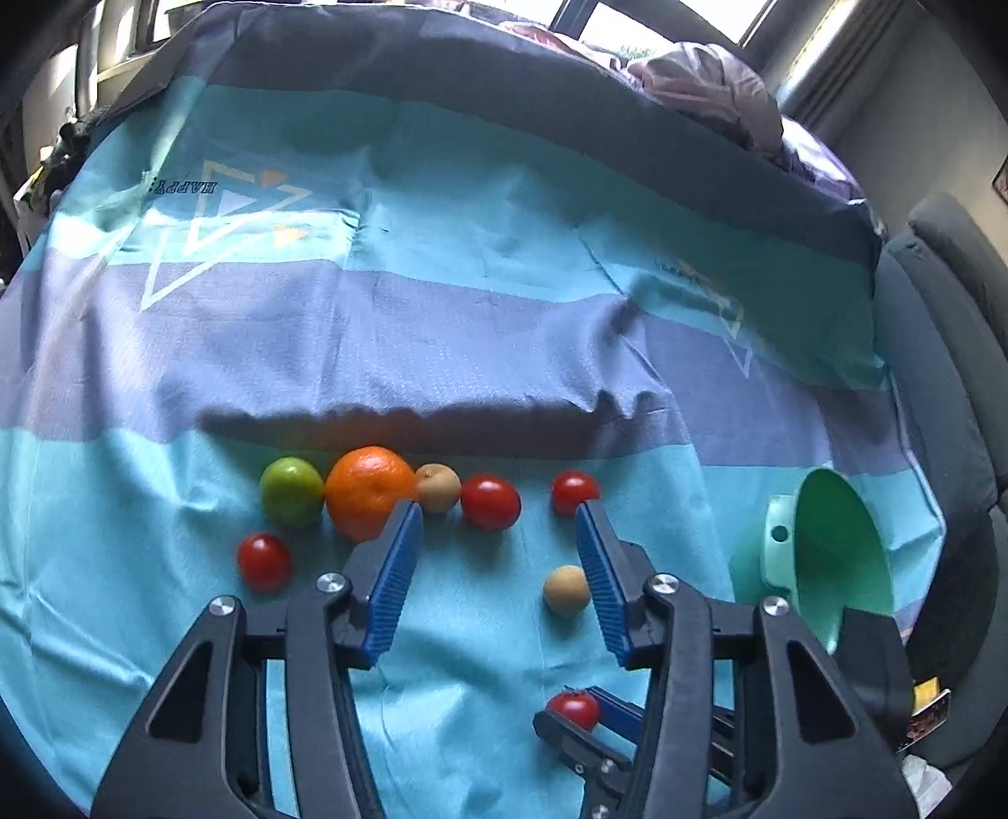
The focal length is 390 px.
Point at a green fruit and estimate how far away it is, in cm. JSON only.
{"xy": [292, 492], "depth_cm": 14.6}
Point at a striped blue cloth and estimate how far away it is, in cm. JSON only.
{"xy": [441, 328], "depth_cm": 26.1}
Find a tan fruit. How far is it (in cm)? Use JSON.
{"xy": [436, 487], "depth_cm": 18.7}
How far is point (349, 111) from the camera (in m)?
0.292
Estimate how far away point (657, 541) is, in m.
0.220
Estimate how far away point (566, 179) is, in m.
0.403
